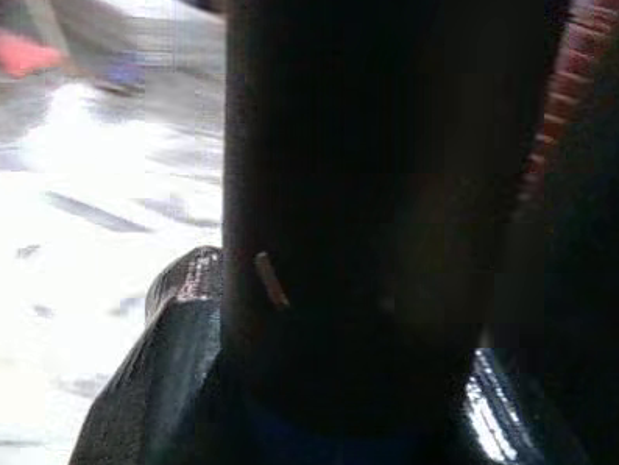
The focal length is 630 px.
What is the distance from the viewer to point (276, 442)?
0.061 metres

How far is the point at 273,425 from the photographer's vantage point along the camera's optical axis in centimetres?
6.1

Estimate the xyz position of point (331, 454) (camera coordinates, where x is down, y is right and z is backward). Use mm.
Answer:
(21, 2, -61)

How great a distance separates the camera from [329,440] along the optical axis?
6.0cm

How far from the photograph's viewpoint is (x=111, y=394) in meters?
0.063

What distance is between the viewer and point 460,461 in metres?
0.061

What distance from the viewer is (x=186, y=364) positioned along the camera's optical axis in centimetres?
6.2

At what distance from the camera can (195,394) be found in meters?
0.060

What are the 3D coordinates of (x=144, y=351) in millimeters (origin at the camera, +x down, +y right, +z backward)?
(13, -18, -66)

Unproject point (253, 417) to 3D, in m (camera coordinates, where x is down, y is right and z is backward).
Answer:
(0.018, -0.006, -0.061)

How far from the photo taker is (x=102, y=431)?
59 mm

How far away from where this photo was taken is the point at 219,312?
0.064m
